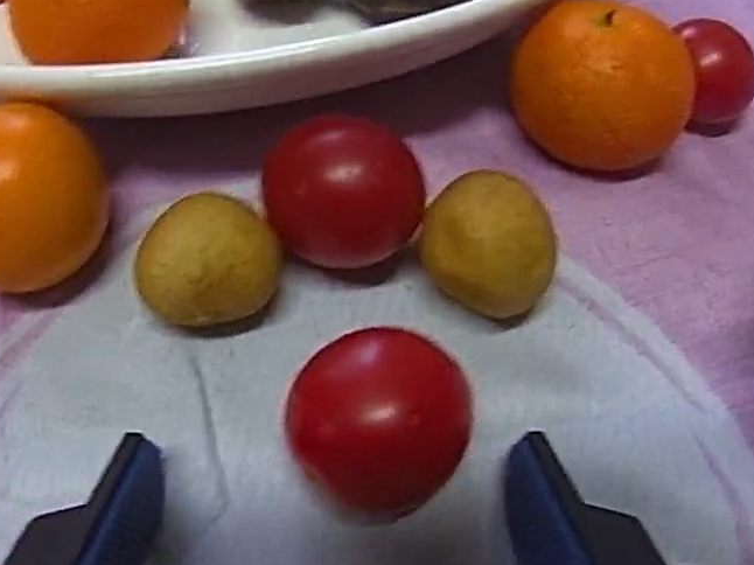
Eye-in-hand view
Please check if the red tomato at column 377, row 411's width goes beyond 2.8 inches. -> No.
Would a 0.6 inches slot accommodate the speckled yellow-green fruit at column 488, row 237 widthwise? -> No.
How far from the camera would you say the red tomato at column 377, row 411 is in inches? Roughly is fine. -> 4
